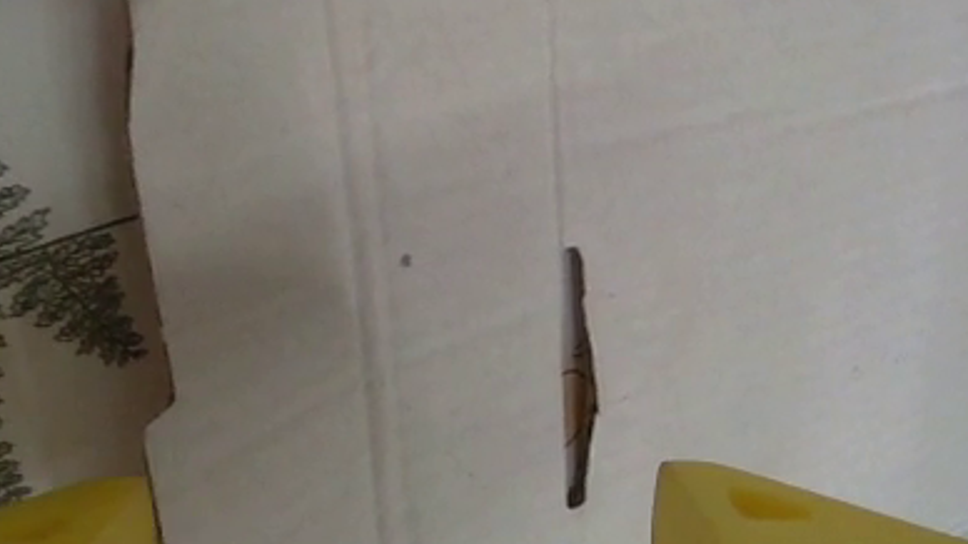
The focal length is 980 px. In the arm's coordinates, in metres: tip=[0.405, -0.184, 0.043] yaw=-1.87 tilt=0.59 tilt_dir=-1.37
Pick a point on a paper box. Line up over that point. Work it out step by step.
Paper box: at (397, 383)
Spot straight below the gripper: (288, 417)
Offset right in the image ≈ 0.015 m
Offset up in the image ≈ 0.000 m
Image right, in the arm's axes = (cos(yaw), sin(yaw)) = (cos(-1.87), sin(-1.87)) = (-0.295, -0.956)
Image up, in the arm's axes = (-sin(yaw), cos(yaw)) = (0.956, -0.295)
Move = offset right × image right + offset up × image up = 0.015 × (-0.295, -0.956) + 0.000 × (0.956, -0.295) = (-0.004, -0.014) m
New position = tip + move = (0.405, -0.184) + (-0.004, -0.014) = (0.401, -0.198) m
Length of the move = √((-0.004)² + (-0.014)²) = 0.015 m
Lined up to begin with (within 0.02 m)? 0.015 < 0.02, so yes
